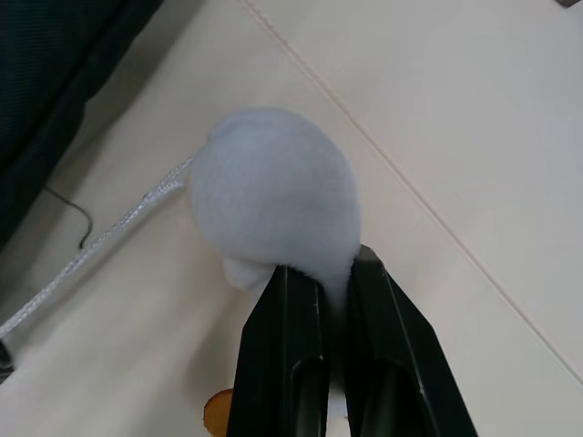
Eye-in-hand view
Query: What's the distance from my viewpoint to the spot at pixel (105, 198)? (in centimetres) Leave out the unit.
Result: 11.2
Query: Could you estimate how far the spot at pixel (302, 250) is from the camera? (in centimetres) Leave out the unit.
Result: 7.4
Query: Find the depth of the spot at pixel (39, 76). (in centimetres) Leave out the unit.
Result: 9.0
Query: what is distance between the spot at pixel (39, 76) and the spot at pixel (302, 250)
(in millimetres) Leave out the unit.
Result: 80
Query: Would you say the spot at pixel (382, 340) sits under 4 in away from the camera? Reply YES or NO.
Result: YES
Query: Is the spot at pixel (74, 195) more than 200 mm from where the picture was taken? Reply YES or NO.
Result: NO
